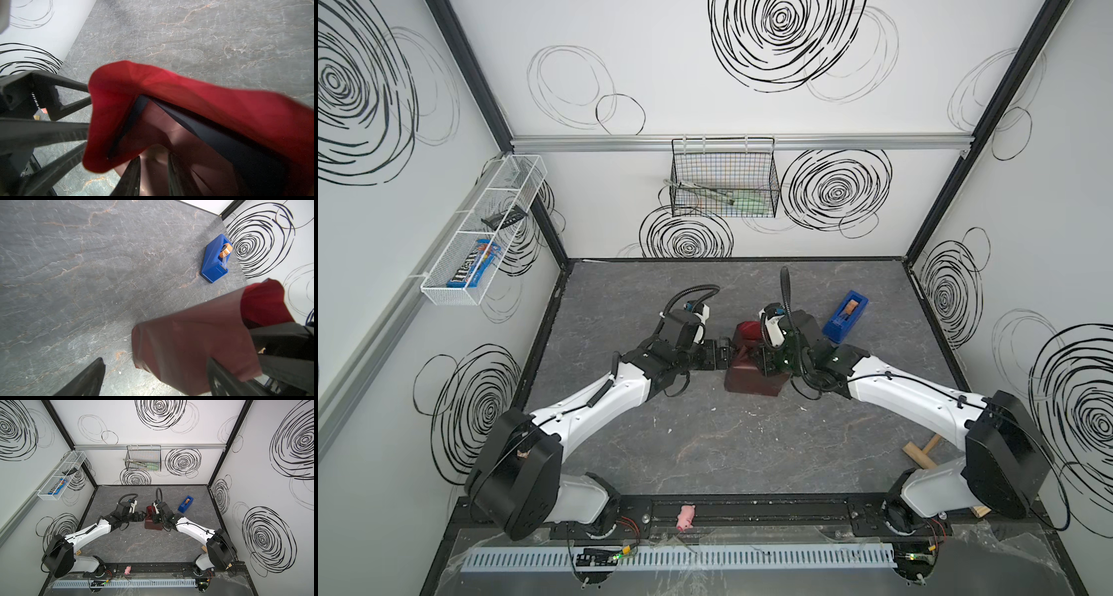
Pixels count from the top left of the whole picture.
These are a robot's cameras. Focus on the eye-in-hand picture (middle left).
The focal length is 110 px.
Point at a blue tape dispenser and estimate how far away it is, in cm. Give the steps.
Location: (215, 259)
Opposite edges: (211, 283), (222, 234)
Size in the image = √((222 - 211)² + (283 - 234)²) = 50 px
Physical size ≈ 16.7 cm
Distance from the camera = focal length · physical size / size in the image = 110 · 16.7 / 50 = 36.7 cm
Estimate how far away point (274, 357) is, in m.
0.10
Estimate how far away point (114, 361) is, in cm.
20.1
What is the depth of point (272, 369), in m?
0.09
